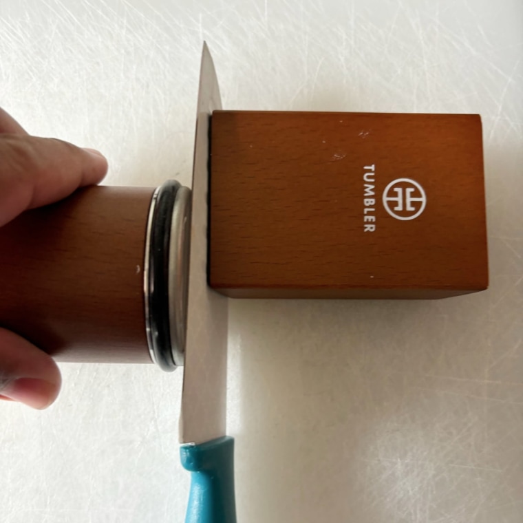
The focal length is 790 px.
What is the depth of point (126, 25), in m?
0.312
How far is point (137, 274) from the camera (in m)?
0.230
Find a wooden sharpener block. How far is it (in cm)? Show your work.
Location: (347, 206)
Endpoints: (210, 201), (483, 208)
Size in the image = sqrt((483 - 210)^2 + (208 - 201)^2) = 273 px
Actual size ≈ 8.4 cm
Depth = focal length * actual size / size in the image = 790 * 8.4 / 273 = 24.3 cm
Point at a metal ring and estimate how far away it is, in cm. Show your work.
Location: (167, 274)
Endpoints: (164, 369), (170, 180)
Size in the image = sqrt((170 - 164)^2 + (369 - 180)^2) = 189 px
Actual size ≈ 5.6 cm
Depth = focal length * actual size / size in the image = 790 * 5.6 / 189 = 23.4 cm
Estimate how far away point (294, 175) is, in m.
0.244
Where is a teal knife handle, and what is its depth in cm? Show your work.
Location: (210, 481)
Endpoints: (209, 441), (212, 522)
Size in the image = sqrt((212 - 209)^2 + (522 - 441)^2) = 81 px
Actual size ≈ 2.6 cm
Depth = focal length * actual size / size in the image = 790 * 2.6 / 81 = 25.4 cm
